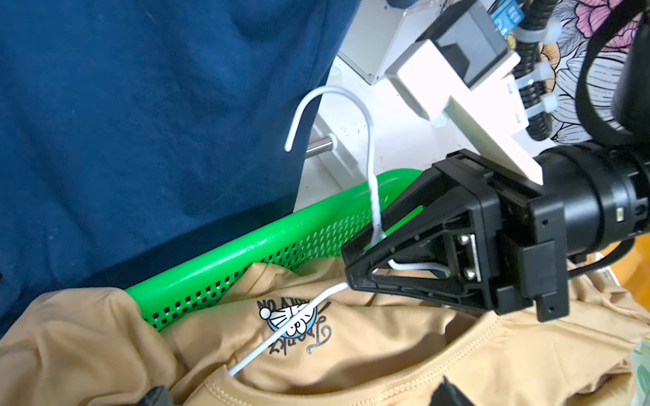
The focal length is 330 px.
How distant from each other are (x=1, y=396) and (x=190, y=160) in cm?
17.1

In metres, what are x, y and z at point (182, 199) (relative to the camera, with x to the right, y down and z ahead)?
(-0.123, -0.003, 0.281)

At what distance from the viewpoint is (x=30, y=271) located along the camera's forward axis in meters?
0.21

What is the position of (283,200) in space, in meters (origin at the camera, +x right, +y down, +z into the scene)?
(-0.042, -0.002, 0.333)

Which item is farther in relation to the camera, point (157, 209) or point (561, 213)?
point (157, 209)

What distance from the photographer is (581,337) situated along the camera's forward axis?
0.24 m

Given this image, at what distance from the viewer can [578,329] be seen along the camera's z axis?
24.5cm

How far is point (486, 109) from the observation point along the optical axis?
0.17 meters

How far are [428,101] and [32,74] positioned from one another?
0.698 ft

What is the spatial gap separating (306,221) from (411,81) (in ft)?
0.45

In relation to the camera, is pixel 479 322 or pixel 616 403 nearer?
pixel 479 322

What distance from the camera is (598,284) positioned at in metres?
0.27

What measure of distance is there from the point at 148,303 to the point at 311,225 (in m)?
0.13

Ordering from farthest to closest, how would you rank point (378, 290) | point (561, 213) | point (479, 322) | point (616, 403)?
point (616, 403), point (479, 322), point (378, 290), point (561, 213)

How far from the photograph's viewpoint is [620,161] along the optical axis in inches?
7.40

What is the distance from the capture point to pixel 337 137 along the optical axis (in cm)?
41.3

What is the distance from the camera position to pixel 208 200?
0.960 ft
